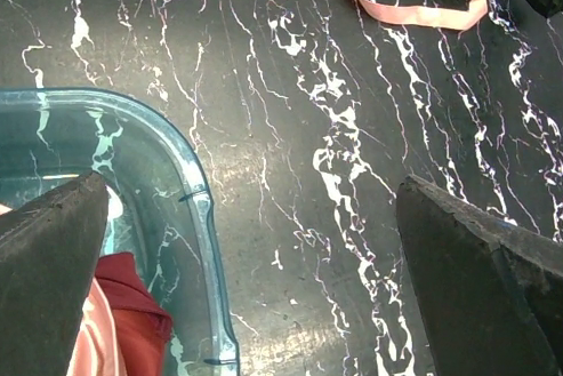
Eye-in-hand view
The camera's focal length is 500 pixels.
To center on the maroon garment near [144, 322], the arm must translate left.
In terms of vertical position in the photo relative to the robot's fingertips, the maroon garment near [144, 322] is further down.
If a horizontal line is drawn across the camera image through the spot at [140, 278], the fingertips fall above it.
